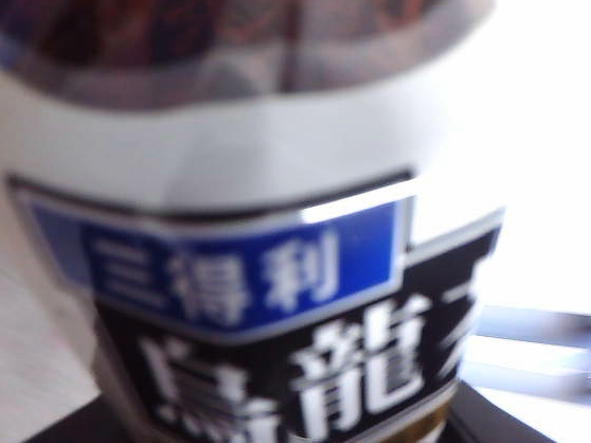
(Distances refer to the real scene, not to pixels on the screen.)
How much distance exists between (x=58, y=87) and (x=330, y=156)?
30mm

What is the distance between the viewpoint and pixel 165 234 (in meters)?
0.040

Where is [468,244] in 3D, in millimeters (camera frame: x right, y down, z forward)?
(27, 4, 74)

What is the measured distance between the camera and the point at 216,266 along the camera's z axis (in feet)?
0.131

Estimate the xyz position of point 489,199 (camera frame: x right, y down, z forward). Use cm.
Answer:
(5.6, -0.6, 13.8)

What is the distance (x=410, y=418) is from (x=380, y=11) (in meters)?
0.058

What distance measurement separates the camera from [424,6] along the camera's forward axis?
3.41 inches

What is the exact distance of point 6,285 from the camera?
204 mm

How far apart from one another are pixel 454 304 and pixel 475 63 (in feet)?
0.316

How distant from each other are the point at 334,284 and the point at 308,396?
0.038 feet

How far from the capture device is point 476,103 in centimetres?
13.0

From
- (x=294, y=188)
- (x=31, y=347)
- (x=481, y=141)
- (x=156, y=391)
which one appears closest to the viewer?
(x=294, y=188)

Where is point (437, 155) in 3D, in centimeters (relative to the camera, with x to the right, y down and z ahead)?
(1.8, -0.9, 6.2)

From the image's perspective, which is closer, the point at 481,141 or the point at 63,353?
the point at 481,141

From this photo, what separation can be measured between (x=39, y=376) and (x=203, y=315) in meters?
0.216

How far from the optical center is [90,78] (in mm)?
49

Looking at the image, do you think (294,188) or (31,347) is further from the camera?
(31,347)

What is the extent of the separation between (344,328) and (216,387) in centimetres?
1.3

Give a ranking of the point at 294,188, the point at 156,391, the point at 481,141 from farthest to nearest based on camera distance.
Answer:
the point at 481,141 → the point at 156,391 → the point at 294,188

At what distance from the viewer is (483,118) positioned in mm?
128

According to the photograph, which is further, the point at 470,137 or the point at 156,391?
the point at 470,137

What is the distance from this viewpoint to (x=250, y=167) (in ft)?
0.134

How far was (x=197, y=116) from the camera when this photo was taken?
0.043 m
